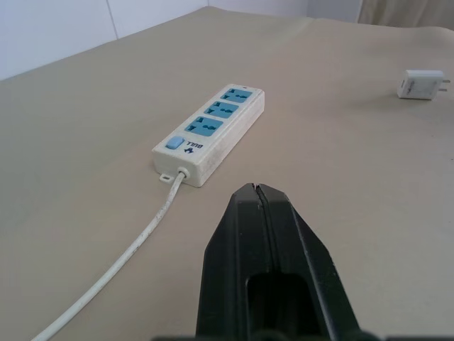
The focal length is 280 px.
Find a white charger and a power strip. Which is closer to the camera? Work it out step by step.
White charger: at (420, 84), depth: about 38.8 cm
Power strip: at (197, 145), depth: about 28.8 cm
Depths: 28.8 < 38.8
Closer: power strip
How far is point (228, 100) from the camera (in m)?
0.357
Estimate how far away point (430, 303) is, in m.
0.191
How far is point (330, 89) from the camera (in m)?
0.434
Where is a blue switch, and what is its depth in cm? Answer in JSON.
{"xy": [175, 141], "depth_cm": 29.0}
